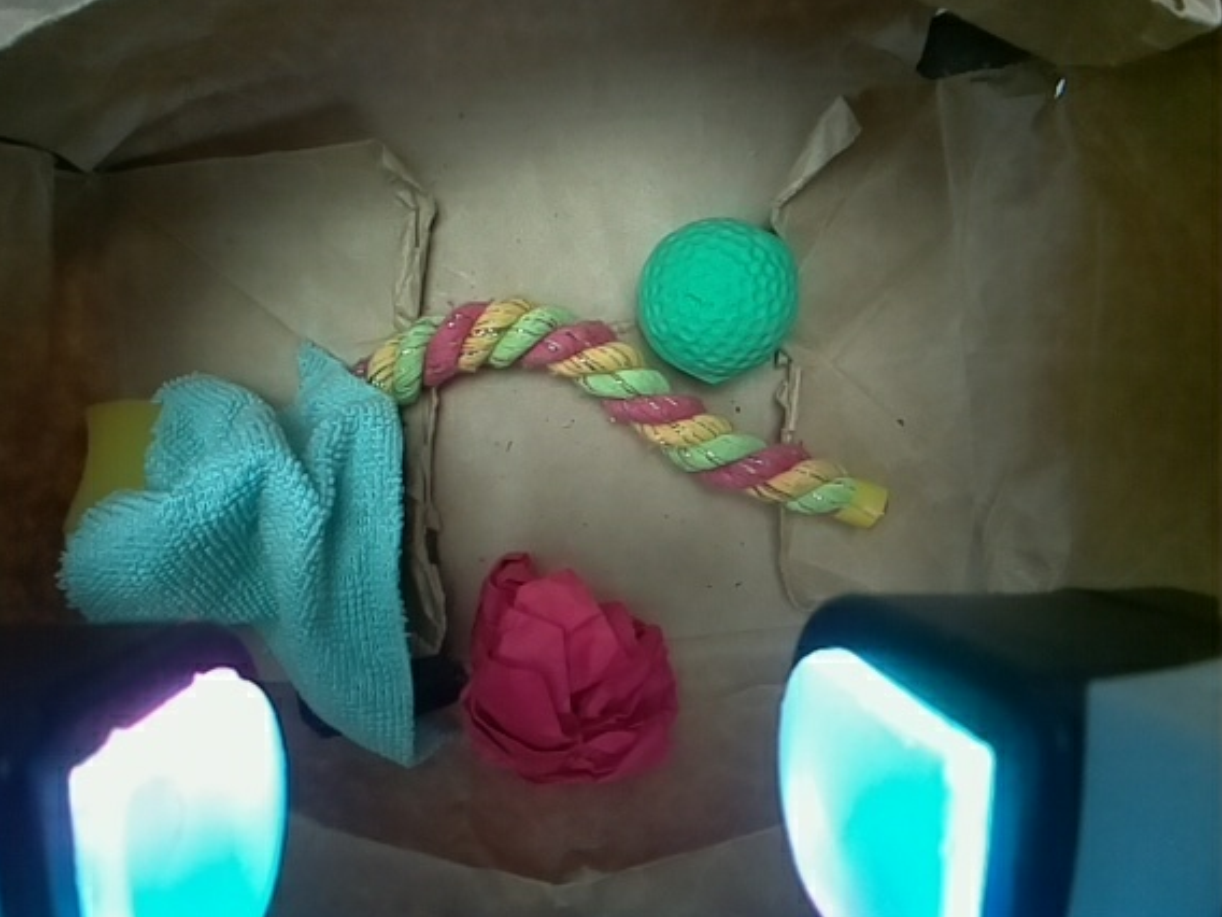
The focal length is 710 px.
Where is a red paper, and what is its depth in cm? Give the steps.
Location: (573, 696)
Endpoints: (472, 658), (675, 694)
Apparent span = sqrt((675 - 472)^2 + (694 - 658)^2) = 206 px
True span: about 5.6 cm
Distance = focal length * true span / apparent span = 710 * 5.6 / 206 = 19.3 cm
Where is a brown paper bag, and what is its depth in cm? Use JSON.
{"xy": [584, 82], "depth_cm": 19.5}
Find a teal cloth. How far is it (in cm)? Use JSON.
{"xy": [272, 522], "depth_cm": 14.6}
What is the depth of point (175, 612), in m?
0.15
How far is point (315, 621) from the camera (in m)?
0.15
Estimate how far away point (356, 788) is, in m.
0.20
